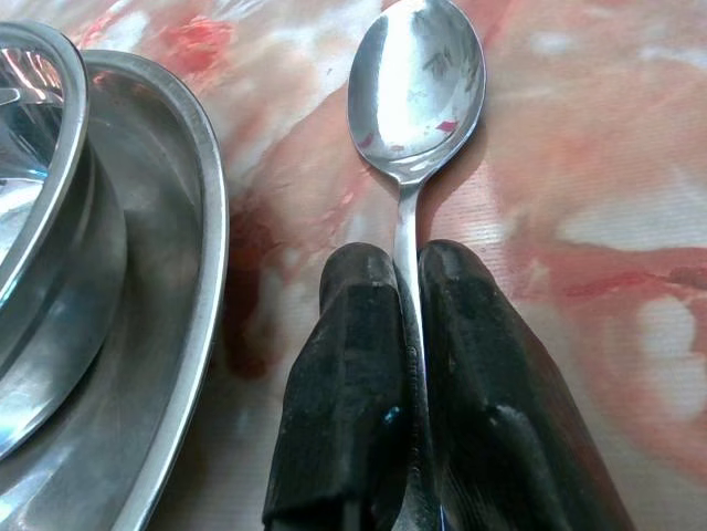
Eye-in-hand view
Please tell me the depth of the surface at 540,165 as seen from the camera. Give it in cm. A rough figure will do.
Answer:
11 centimeters
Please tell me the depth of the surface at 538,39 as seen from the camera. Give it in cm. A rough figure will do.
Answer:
13 centimeters
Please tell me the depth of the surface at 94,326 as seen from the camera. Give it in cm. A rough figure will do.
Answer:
11 centimeters
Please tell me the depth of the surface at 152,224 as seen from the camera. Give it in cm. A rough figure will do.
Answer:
13 centimeters
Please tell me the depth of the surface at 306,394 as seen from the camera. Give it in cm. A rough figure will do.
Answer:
6 centimeters
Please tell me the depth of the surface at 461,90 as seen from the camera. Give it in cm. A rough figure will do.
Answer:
12 centimeters
